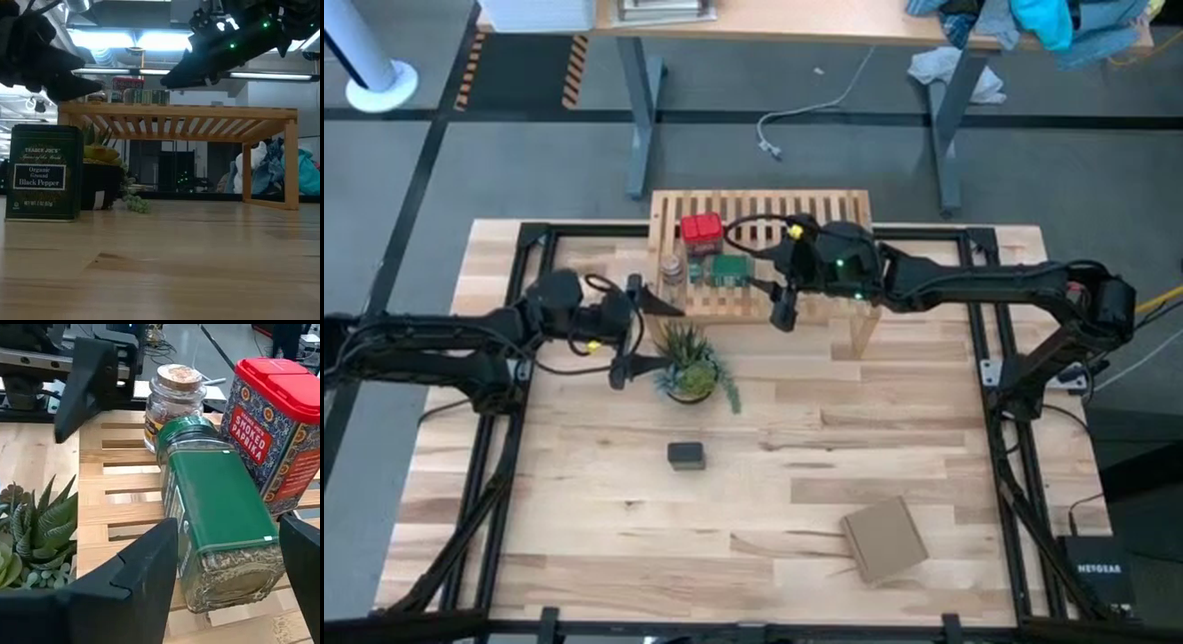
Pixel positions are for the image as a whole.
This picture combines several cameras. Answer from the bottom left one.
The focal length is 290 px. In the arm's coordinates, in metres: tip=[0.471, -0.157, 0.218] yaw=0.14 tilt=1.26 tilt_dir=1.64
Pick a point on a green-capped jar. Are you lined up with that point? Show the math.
Green-capped jar: at (215, 524)
Going straight down, the gripper lands at: (223, 544)
Error right in the image ≈ -0.003 m
Error up in the image ≈ 0.009 m
Image right, in the arm's axes = (cos(yaw), sin(yaw)) = (cos(0.14), sin(0.14)) = (0.990, 0.140)
Image up, in the arm's axes = (-sin(yaw), cos(yaw)) = (-0.140, 0.990)
Move = error right × image right + error up × image up = -0.003 × (0.990, 0.140) + 0.009 × (-0.140, 0.990) = (-0.004, 0.008) m
Target = tip + move = (0.471, -0.157) + (-0.004, 0.008) = (0.467, -0.149) m
Distance to move = √((-0.004)² + 0.008²) = 0.009 m
Lined up (within 0.02 m)? 0.009 < 0.02, so yes
